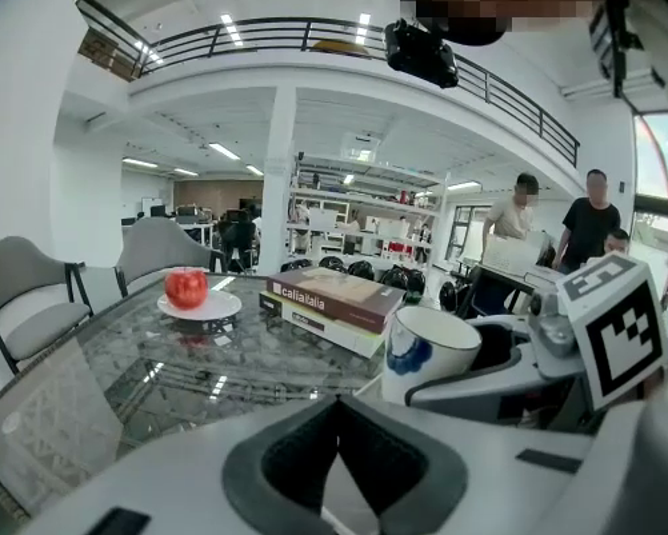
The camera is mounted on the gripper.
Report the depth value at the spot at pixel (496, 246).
roughly 1074 millimetres
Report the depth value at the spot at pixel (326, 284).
roughly 366 millimetres
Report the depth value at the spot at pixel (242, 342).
roughly 275 millimetres
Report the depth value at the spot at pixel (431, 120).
roughly 2203 millimetres
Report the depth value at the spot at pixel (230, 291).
roughly 445 millimetres
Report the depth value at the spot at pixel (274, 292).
roughly 366 millimetres
